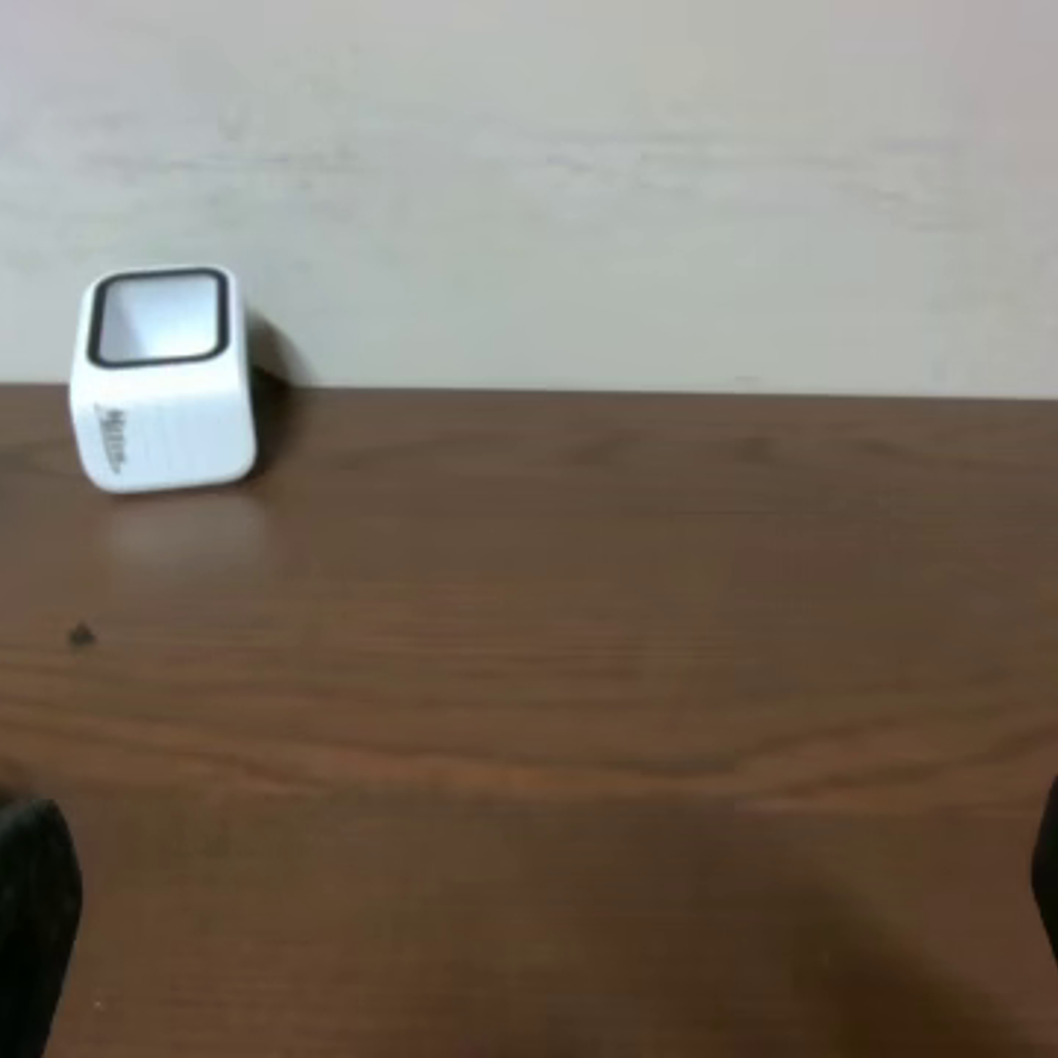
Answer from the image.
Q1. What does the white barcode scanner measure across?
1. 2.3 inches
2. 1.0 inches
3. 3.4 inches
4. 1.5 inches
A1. 3.

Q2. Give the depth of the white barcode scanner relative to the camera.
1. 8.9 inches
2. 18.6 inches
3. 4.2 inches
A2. 2.

